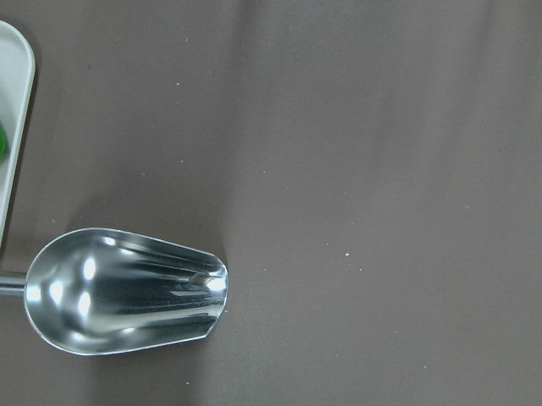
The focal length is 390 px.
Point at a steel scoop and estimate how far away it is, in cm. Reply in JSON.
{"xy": [128, 291], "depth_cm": 30.9}
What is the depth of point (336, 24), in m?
0.32
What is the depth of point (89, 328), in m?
0.30
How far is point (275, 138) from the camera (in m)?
0.33
